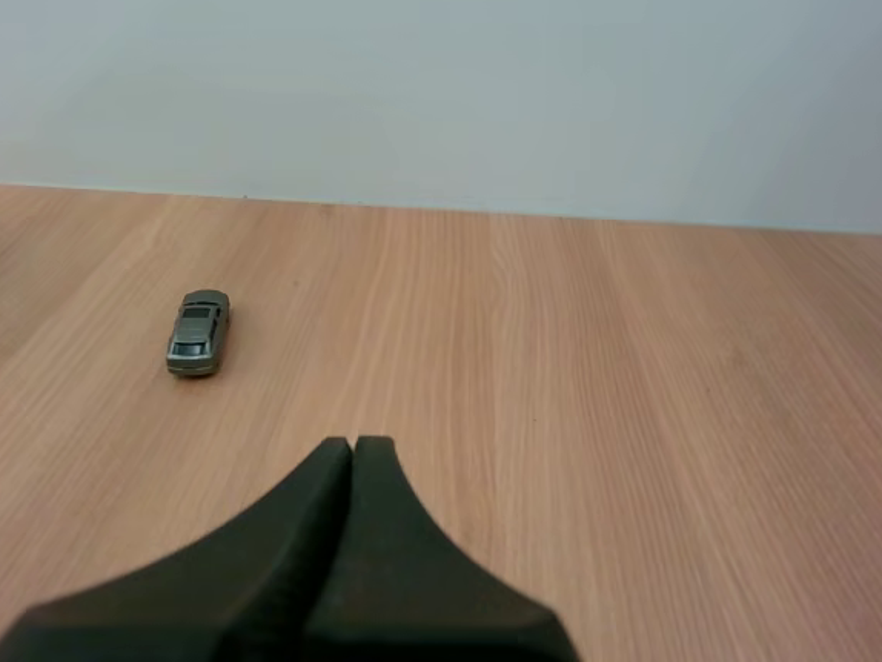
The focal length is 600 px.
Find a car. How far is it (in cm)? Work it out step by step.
Location: (195, 347)
Edges: (174, 328), (224, 338)
Size in pixels = sqrt((224 - 174)^2 + (338 - 328)^2) = 51 px
True size: about 2.6 cm
Depth = focal length * true size / size in pixels = 600 * 2.6 / 51 = 30.6 cm
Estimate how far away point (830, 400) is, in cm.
32.0
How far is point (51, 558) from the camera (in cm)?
23.2
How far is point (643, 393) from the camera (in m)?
0.32
